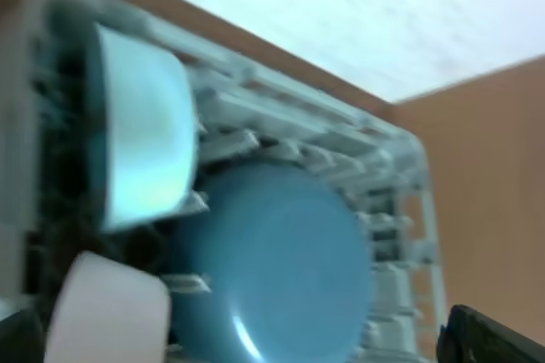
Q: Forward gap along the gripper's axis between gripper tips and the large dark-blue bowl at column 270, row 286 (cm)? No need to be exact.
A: 16 cm
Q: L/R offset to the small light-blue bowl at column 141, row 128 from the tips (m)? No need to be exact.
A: left 0.05 m
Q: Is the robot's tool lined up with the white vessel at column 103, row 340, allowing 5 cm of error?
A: no
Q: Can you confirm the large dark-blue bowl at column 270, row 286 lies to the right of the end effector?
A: yes
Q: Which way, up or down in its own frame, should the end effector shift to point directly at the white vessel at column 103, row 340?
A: down
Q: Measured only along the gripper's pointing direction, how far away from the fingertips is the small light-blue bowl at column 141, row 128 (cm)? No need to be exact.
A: 12 cm
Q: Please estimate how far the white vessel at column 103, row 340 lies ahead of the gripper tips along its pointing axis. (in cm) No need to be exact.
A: 6 cm
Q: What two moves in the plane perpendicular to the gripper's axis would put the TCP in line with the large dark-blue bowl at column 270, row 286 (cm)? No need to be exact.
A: right 2 cm, then down 11 cm
